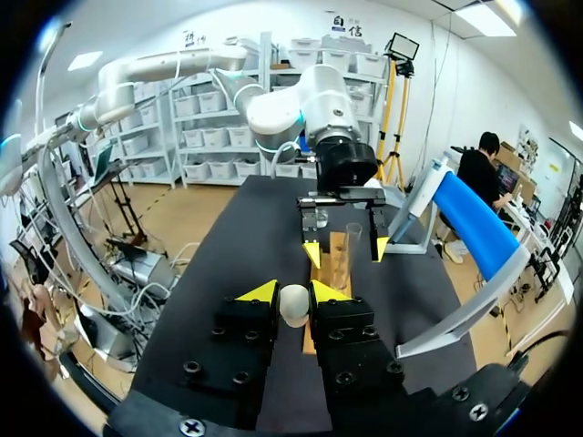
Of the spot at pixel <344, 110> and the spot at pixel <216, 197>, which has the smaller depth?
For the spot at pixel <344, 110> versus the spot at pixel <216, 197>, closer to the camera is the spot at pixel <344, 110>.
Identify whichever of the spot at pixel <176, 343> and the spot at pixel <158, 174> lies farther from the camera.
Given the spot at pixel <176, 343> and the spot at pixel <158, 174>, the farther one from the lens is the spot at pixel <158, 174>.
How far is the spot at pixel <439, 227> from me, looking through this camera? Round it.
The scene depth at the spot at pixel <439, 227> is 1.7 m.
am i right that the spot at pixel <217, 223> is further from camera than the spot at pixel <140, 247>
no
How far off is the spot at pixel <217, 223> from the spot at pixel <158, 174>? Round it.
Measured in 3D, the distance from the spot at pixel <158, 174> to the spot at pixel <217, 223> is 2.7 m.
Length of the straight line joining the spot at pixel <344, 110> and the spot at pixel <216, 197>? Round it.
Taking depth into account, the spot at pixel <344, 110> and the spot at pixel <216, 197> are 2.1 m apart.
